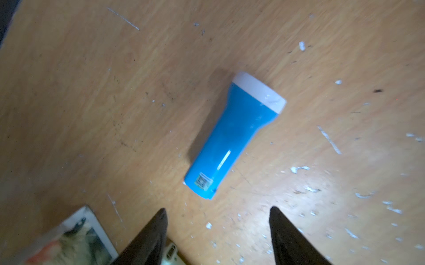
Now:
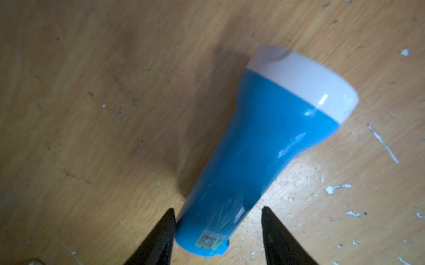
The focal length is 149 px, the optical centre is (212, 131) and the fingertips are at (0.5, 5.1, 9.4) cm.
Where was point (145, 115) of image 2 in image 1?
[177, 109]
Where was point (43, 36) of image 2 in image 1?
[126, 58]
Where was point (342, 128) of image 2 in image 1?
[301, 126]
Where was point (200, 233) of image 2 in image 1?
[197, 175]
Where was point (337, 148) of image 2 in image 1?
[298, 140]
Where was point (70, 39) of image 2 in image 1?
[141, 61]
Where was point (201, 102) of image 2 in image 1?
[213, 103]
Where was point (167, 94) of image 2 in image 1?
[192, 97]
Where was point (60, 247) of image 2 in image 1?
[105, 197]
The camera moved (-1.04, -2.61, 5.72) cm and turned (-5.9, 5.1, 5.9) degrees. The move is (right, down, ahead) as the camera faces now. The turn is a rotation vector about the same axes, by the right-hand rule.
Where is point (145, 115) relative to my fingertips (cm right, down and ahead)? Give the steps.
Match in image 1: (177, 109)
Lens distortion: small
Corrected for the turn = (177, 109) rotated by (5.9, -5.1, -5.9) degrees = (159, 97)
Disparity in y = 97 - 115 = -18 px
Pixels from centre = 97 - 131 = -34 px
Depth = (focal length × move down - pixels from centre × move ahead) / disparity = (149 × (-2.61) - (-34) × 5.72) / (-18) = (-388.89 - (-194.48)) / (-18) = -194.41 / (-18) = 10.8 cm
Right of the camera = (x - centre x) × depth / focal length = (145 - 212) × 10.8 / 149 = -4.9 cm
Down from the camera = (y - centre y) × depth / focal length = (115 - 131) × 10.8 / 149 = -1.2 cm
Offset = (right, down, depth) - fingertips = (-4.9, -1.2, 10.8) - (0.5, 5.1, 9.4) = (-5.4, -6.3, 1.4) cm
If I closed now, would that point be between the fingertips? no
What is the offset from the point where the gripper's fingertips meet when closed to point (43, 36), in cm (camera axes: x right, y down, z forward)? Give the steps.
Match in image 1: (126, 58)
Lens distortion: small
Corrected for the turn = (126, 58) rotated by (5.9, -5.1, -5.9) degrees = (93, 44)
Disparity in x = 93 - 43 = 50 px
Pixels from centre = 93 - 212 = -119 px
Depth = (focal length × move right - pixels from centre × move ahead) / disparity = (149 × (-1.04) - (-119) × 5.72) / 50 = (-154.96 - (-680.68)) / 50 = 525.72 / 50 = 10.5 cm
Right of the camera ≈ -12.0 cm
Down from the camera ≈ -6.3 cm
Offset = (right, down, depth) - fingertips = (-12.0, -6.3, 10.5) - (0.5, 5.1, 9.4) = (-12.5, -11.4, 1.1) cm
If I closed now, would that point be between the fingertips? no
